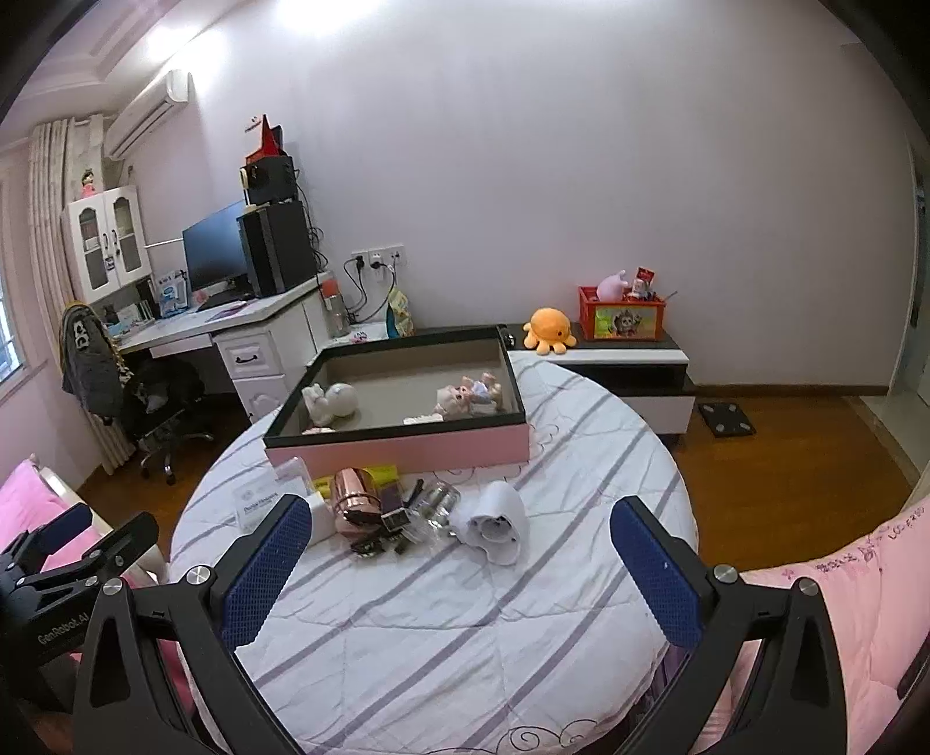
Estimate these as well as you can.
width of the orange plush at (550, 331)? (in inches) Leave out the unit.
6.4
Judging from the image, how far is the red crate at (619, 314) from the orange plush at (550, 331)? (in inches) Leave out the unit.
11.3
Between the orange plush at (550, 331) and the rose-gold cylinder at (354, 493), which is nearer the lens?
rose-gold cylinder
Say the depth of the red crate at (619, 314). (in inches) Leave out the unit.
48.0
